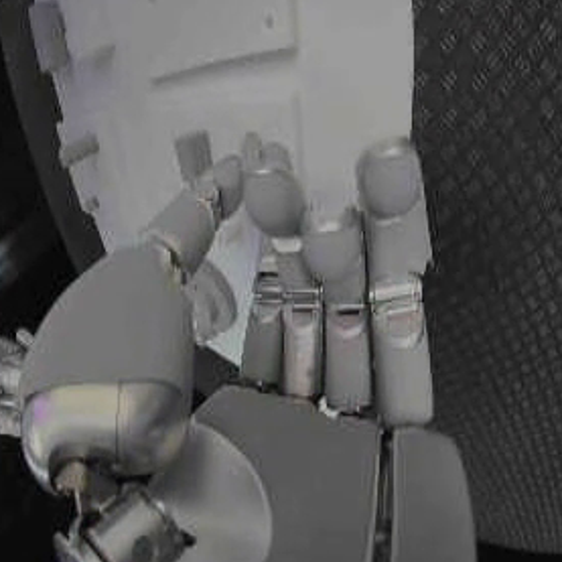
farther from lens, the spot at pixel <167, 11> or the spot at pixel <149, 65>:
The spot at pixel <149, 65>
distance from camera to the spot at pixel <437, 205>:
11.6 centimetres
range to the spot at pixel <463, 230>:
11.4 centimetres
